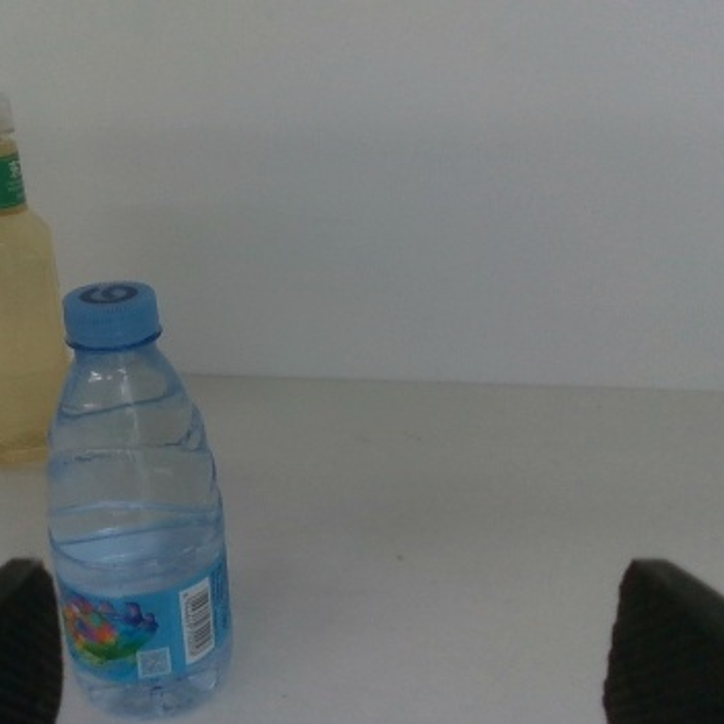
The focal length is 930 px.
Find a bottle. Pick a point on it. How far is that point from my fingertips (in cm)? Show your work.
Where the fingertips would meet: pixel (340, 618), depth: about 11.9 cm
Bottle: pixel (130, 467), depth: about 31.8 cm
Ahead = object depth - fingertip depth = 31.8 - 11.9 = 19.9 cm
Right of the fingertips: about -6.0 cm
Down from the fingertips: about 0.2 cm
Distance = sqrt(ahead^2 + right^2 + down^2) = sqrt(19.9^2 + (-6.0)^2 + 0.2^2) = 20.8 cm
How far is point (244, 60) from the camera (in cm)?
58.2
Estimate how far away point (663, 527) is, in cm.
47.3
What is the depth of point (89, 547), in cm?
32.4
